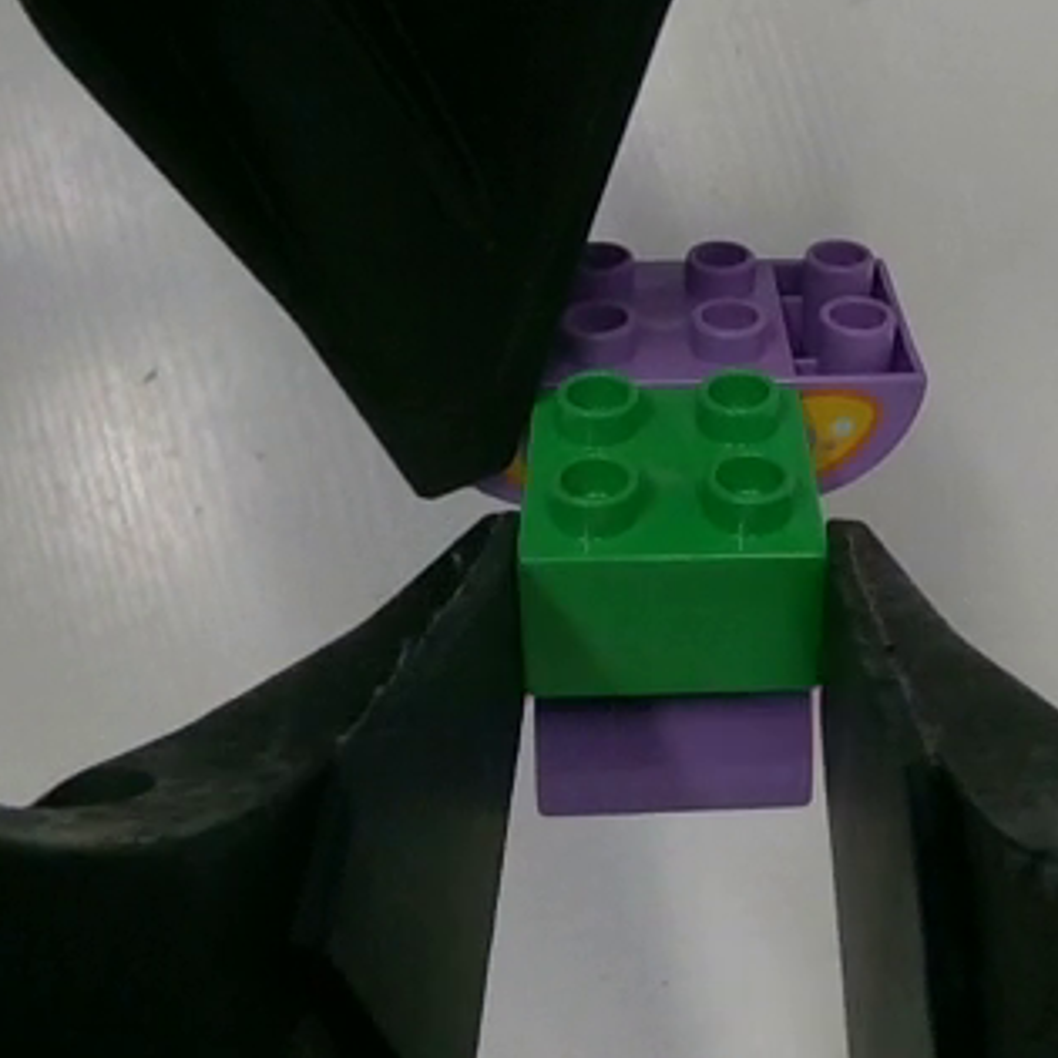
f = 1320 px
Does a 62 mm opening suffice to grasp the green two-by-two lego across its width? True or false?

True

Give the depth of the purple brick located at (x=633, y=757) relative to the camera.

That's 147 mm.

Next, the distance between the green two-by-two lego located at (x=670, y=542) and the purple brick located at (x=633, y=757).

Roughly 29 mm in a straight line.

